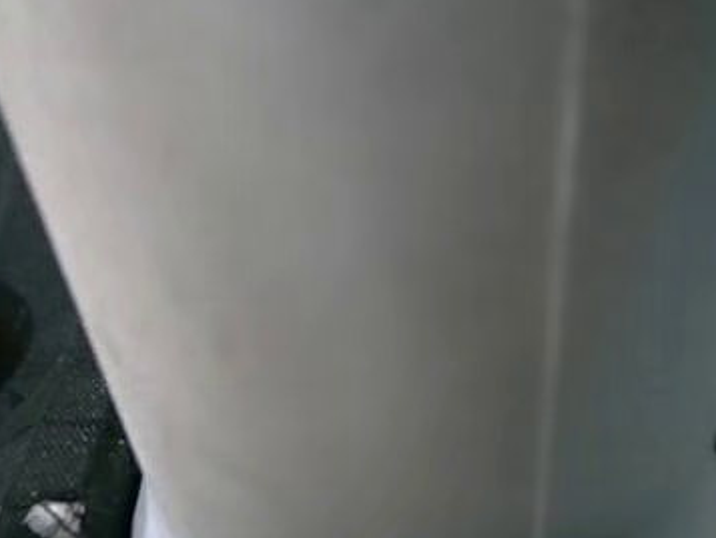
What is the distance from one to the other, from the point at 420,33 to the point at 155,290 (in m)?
0.025

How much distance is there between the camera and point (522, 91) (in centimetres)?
4.8

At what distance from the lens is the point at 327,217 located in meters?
0.052

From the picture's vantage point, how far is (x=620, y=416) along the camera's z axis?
6.2cm

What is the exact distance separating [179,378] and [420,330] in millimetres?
18

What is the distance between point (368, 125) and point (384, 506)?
0.096 feet

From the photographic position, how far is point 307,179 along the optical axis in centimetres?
5.0

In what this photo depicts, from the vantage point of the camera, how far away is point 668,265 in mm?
57

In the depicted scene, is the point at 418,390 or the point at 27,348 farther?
the point at 27,348

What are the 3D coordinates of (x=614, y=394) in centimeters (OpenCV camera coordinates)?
(1.9, 0.9, 6.1)

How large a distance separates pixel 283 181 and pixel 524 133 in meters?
0.015

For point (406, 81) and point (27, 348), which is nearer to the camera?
point (406, 81)

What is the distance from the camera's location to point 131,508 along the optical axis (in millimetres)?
67

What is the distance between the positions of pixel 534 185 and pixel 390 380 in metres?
0.017

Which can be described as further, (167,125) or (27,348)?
(27,348)

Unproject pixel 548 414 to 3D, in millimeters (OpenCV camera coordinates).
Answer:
(14, 10, 60)

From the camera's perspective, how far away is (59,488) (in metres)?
0.064

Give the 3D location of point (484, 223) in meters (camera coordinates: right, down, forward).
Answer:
(0.008, -0.003, 0.053)

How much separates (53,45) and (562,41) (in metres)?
0.031

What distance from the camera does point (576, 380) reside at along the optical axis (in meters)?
0.060

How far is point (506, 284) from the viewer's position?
0.180ft
